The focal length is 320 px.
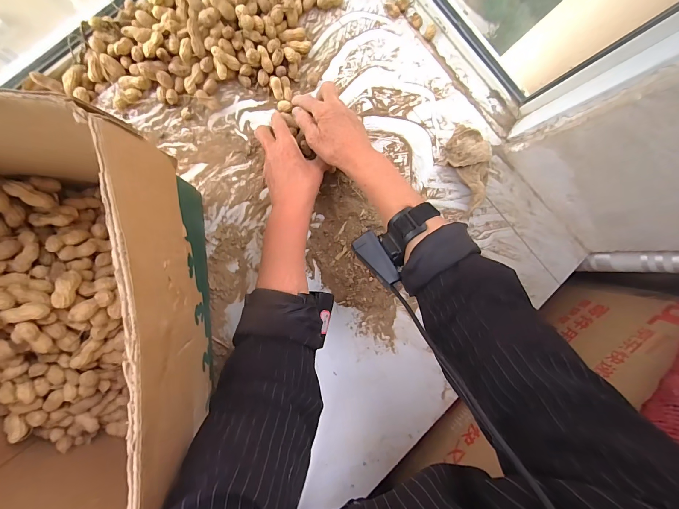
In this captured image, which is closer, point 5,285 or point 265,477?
point 265,477

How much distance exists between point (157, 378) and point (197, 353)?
4.51 inches

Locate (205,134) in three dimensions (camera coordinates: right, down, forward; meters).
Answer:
(-0.189, -0.169, 0.451)

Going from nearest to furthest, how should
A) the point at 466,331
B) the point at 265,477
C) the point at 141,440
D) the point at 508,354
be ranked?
the point at 141,440 → the point at 265,477 → the point at 508,354 → the point at 466,331

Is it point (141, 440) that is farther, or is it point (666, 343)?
point (666, 343)

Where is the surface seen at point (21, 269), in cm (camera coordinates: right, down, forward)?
(-31.1, 1.5, 31.2)

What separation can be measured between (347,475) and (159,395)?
0.386 meters

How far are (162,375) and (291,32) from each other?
461 millimetres

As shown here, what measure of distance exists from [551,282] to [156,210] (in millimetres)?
579

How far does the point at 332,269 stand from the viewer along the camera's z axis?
48.0 centimetres

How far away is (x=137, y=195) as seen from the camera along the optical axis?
8.70 inches

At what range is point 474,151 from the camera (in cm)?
48.4

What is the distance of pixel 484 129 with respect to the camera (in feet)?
1.686

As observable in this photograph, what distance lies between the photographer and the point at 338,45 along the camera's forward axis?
0.477m

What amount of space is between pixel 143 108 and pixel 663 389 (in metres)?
0.731

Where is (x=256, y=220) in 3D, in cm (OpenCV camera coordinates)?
(-12.2, -4.9, 46.4)

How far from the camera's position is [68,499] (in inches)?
12.52

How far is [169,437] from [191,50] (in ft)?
1.475

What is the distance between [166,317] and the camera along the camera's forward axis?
0.236 meters

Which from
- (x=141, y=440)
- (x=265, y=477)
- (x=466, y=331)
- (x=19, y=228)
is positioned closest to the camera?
(x=141, y=440)

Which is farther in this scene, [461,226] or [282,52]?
[282,52]

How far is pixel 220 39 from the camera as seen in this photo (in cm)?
42.1

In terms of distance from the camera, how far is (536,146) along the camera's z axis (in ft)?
1.506
